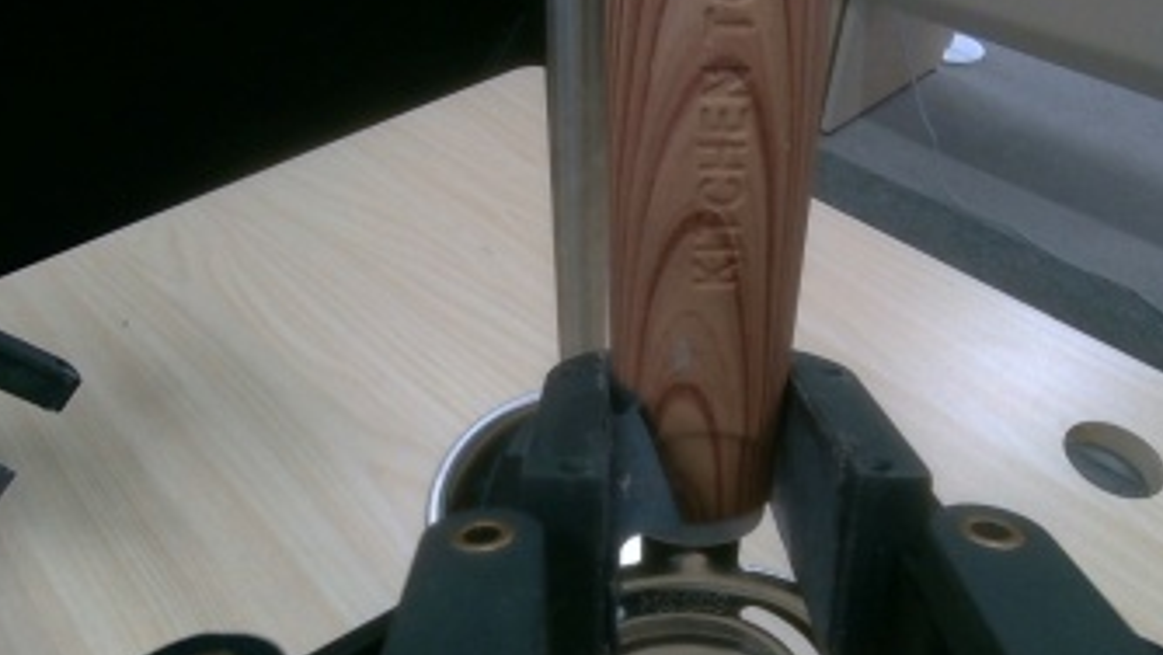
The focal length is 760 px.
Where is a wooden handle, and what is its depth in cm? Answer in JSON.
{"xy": [715, 5], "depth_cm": 7.5}
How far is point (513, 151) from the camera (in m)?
0.572
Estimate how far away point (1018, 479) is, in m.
0.377
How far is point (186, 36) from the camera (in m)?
1.095
